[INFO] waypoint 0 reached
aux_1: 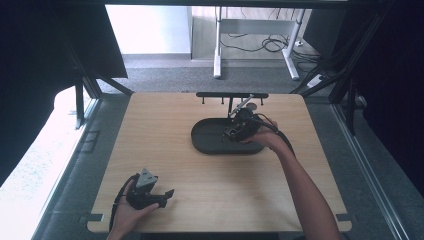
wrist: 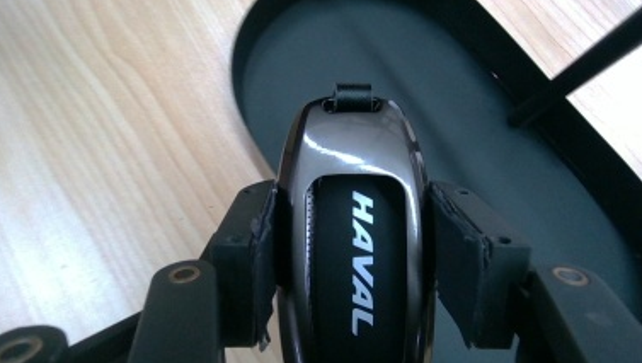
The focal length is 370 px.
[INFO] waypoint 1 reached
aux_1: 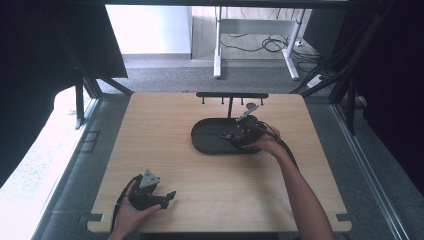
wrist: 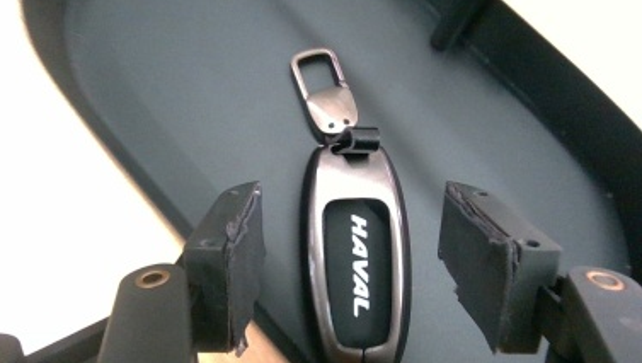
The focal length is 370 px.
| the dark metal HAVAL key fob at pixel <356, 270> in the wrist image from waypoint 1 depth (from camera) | 0.137 m |
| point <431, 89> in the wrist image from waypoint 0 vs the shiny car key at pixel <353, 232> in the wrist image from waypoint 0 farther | point <431, 89> in the wrist image from waypoint 0 |
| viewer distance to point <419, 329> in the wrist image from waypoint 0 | 0.083 m |
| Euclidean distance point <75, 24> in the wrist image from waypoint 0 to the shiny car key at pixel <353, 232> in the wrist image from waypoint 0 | 0.267 m |
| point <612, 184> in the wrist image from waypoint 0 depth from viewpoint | 0.208 m |
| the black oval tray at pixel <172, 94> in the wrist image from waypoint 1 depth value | 0.165 m |
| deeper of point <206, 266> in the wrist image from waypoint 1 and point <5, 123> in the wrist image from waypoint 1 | point <5, 123> in the wrist image from waypoint 1 |
